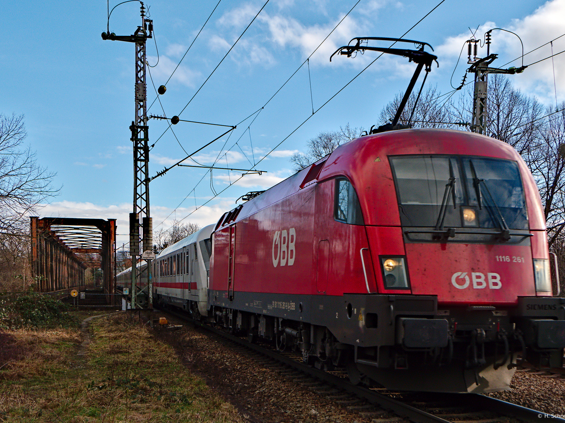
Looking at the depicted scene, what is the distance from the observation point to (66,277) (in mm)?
62692

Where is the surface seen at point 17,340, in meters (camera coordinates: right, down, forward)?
(-6.20, 3.02, 11.58)

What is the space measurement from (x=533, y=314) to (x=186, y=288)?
53.5 feet

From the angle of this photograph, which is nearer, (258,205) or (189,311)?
(258,205)

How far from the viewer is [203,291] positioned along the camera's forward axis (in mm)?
17772

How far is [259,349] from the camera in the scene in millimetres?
11868

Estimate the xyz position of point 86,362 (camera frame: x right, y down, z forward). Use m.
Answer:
(-4.24, 3.28, 10.74)

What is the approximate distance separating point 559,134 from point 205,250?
57.2 feet

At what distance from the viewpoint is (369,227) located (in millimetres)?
5966

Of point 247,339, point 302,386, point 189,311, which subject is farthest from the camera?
point 189,311

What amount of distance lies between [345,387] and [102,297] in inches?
1147

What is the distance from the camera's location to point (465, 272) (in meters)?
5.88

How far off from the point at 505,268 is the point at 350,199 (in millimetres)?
2048

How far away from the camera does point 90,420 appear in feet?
19.5

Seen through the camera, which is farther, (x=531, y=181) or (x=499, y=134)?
(x=499, y=134)

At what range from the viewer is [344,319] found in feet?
20.5

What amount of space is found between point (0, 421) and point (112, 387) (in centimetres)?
206

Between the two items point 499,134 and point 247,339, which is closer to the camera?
point 247,339

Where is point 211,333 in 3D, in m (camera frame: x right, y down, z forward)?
(-2.41, 4.13, 16.77)

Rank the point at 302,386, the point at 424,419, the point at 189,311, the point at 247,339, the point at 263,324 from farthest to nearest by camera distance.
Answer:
the point at 189,311, the point at 247,339, the point at 263,324, the point at 302,386, the point at 424,419

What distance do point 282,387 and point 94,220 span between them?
28.5 m

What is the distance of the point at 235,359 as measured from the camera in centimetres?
1142

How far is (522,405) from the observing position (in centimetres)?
665
